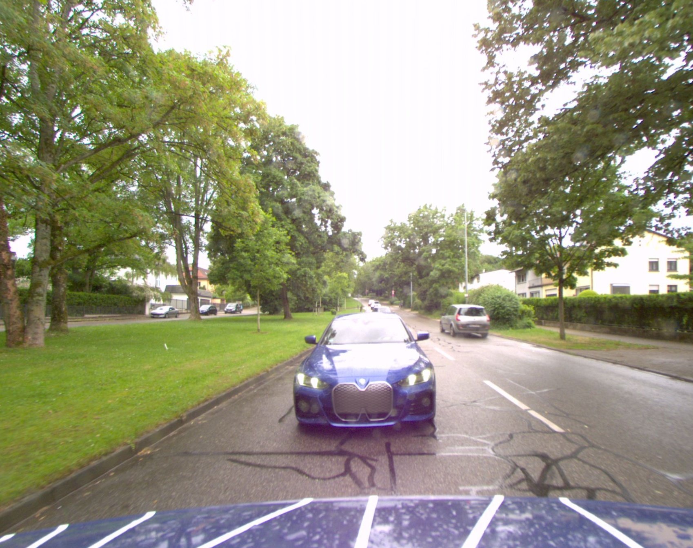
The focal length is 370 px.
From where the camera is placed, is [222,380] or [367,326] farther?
[222,380]

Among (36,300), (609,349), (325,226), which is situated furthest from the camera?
(325,226)

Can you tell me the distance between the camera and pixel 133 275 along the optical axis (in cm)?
5129

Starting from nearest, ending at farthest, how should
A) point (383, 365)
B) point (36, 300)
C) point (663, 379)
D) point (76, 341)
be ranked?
point (383, 365) → point (663, 379) → point (36, 300) → point (76, 341)

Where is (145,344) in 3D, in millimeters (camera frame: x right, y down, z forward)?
(-7000, 2535, 13526)

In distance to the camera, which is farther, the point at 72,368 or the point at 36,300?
the point at 36,300

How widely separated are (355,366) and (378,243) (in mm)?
45162

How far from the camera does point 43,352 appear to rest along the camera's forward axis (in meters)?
10.3

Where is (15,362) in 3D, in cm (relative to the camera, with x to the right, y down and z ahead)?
(-740, 202, 883)

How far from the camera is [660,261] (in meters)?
37.4

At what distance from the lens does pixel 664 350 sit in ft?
38.8

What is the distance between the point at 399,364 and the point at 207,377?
201 inches

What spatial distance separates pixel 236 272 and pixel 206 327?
5.75m

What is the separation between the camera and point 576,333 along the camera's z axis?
1818 cm

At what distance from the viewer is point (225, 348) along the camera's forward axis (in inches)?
509

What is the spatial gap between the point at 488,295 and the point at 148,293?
1576 inches

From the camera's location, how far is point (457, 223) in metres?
42.8

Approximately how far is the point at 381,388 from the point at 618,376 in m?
7.07

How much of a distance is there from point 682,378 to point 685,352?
4.69m

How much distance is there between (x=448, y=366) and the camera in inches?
378

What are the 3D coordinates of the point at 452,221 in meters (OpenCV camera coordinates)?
(13.45, -6.49, 46.46)

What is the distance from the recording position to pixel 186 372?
848cm

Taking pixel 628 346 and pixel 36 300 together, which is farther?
pixel 628 346
